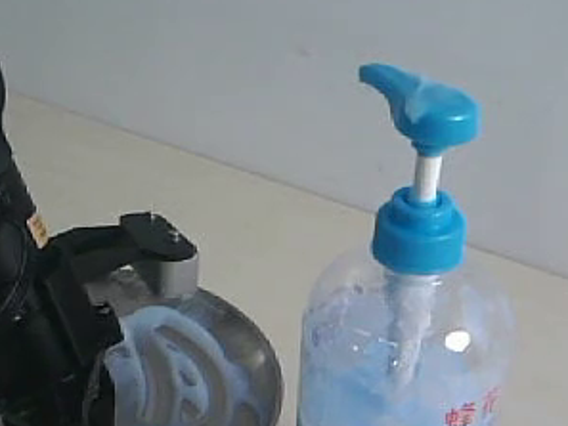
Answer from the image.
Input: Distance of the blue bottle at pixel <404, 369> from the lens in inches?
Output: About 14.5 inches
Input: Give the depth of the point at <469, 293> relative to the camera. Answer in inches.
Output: About 14.7 inches
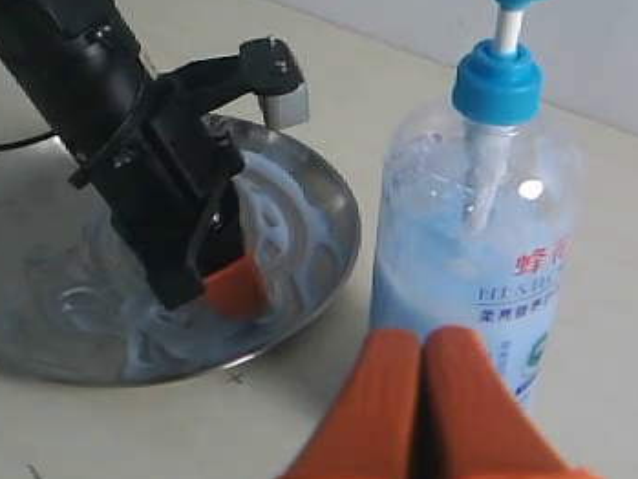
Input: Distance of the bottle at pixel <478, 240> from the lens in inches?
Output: About 14.3 inches
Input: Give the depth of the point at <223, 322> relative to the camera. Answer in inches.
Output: About 21.2 inches
